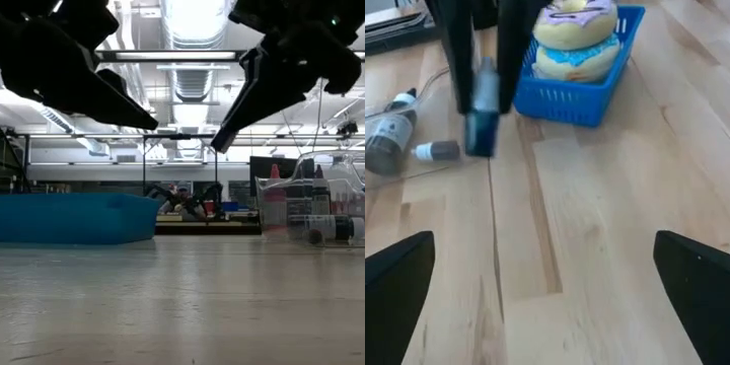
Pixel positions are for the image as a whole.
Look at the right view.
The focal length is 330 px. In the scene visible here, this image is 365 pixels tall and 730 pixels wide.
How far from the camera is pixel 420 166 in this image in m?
0.309

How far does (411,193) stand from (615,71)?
0.717ft

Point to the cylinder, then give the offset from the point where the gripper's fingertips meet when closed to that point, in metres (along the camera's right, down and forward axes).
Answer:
(482, 137), offset (-0.031, -0.042, 0.045)

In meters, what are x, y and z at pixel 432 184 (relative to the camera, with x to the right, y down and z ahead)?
(-0.111, 0.001, 0.308)

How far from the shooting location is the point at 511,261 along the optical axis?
249 mm

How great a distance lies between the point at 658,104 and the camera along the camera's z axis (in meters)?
0.344

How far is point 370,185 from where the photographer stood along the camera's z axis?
0.310 meters

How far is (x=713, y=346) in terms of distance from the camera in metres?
0.085

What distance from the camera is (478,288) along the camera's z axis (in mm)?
237

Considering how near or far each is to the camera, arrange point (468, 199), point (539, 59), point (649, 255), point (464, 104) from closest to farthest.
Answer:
point (464, 104), point (649, 255), point (468, 199), point (539, 59)

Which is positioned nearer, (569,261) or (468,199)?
(569,261)

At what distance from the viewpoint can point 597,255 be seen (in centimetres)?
24.6

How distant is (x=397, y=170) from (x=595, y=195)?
0.616 ft

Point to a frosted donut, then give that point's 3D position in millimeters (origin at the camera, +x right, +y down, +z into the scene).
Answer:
[573, 29], at (22, -135, 293)

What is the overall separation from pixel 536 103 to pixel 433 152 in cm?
11.2

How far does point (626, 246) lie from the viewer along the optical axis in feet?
0.813

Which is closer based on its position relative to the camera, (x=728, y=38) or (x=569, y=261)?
(x=569, y=261)

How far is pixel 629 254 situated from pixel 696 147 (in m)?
0.124

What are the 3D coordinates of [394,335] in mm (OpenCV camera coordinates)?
(-37, 37, 76)
